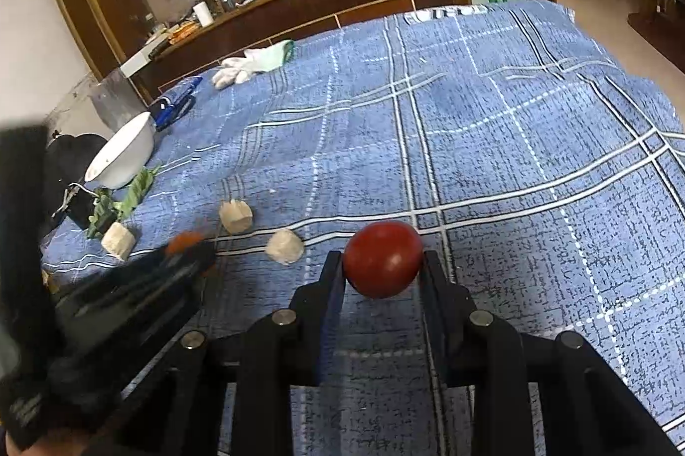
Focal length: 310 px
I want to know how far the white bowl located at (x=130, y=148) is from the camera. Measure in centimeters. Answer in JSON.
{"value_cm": 32.0}
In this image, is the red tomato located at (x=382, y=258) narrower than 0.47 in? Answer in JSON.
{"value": false}
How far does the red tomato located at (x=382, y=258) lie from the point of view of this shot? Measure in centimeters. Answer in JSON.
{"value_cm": 10.6}
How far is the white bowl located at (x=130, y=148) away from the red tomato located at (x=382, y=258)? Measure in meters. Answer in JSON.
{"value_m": 0.413}
